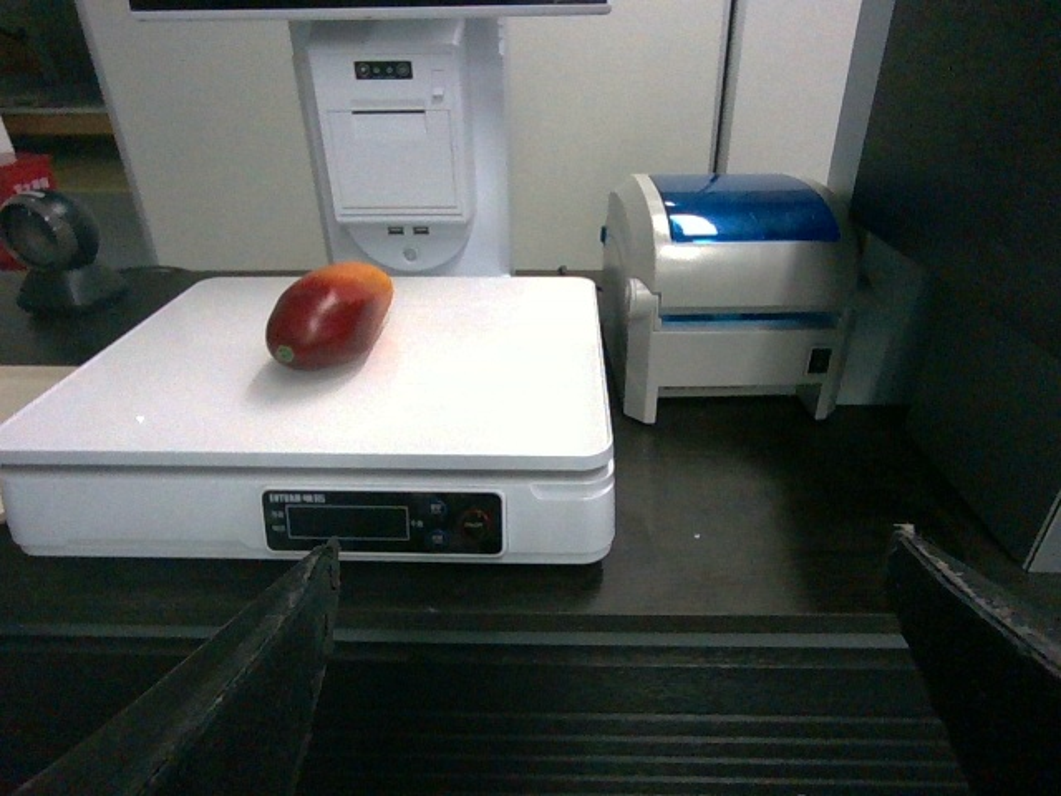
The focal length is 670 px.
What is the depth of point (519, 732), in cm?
40.8
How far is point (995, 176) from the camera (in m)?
0.331
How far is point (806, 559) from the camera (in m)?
0.408
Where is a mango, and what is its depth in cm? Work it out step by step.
Pixel: (330, 315)
Edges: (269, 315), (385, 315)
Apparent span = 385 - 269 = 116 px
Actual span: about 7.2 cm
Depth = focal length * actual span / apparent span = 670 * 7.2 / 116 = 41.6 cm
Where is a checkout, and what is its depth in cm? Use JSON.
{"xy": [663, 712], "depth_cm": 40.4}
